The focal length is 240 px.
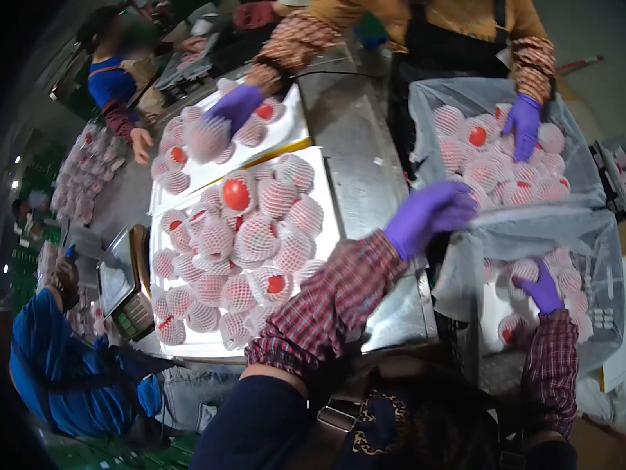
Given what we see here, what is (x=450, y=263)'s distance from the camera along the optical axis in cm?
36.7

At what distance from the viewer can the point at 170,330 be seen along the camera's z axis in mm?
541

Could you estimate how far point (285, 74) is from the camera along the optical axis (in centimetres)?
43.0

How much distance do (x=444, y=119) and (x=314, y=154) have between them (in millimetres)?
335

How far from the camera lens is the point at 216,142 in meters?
0.409

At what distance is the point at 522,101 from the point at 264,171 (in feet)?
2.094

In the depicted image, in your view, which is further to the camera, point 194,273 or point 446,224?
point 194,273

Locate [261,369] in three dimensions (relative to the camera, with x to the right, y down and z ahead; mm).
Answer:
(-62, 149, 236)

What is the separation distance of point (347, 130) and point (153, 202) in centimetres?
70.3

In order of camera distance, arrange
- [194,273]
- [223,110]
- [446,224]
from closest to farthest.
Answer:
[446,224] → [223,110] → [194,273]

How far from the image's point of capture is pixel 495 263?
50.9 centimetres

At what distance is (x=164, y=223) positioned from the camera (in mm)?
605

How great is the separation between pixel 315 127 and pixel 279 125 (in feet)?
0.345

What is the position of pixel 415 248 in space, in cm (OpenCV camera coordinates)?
(12.4, 1.6, 27.2)

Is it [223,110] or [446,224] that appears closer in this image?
[446,224]

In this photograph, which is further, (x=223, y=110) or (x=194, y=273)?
(x=194, y=273)

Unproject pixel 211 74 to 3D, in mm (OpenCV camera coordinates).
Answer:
(-553, -809, 947)

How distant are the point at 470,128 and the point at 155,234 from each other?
37.67 inches

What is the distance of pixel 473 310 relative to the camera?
0.308 metres

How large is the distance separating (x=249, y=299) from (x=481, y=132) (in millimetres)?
661

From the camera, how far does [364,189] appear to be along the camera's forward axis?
0.565 meters

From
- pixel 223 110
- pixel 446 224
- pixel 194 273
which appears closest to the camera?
pixel 446 224

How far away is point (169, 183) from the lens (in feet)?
2.266
